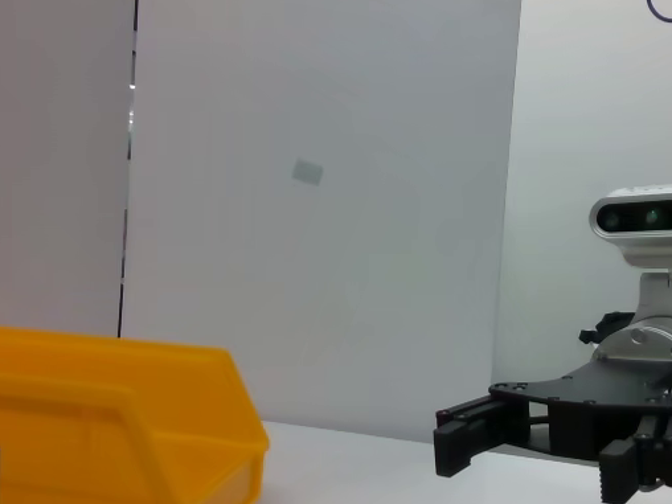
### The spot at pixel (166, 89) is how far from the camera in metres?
Approx. 0.88 m

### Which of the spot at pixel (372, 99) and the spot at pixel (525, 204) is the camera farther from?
The spot at pixel (525, 204)

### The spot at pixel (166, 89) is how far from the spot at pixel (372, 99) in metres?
Approx. 0.22 m

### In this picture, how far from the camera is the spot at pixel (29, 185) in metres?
Approx. 0.73 m

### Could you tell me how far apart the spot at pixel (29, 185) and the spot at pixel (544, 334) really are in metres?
Approx. 2.35 m

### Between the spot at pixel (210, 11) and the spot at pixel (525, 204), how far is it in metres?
Approx. 2.09 m

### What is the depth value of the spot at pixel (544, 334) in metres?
Approx. 2.82 m

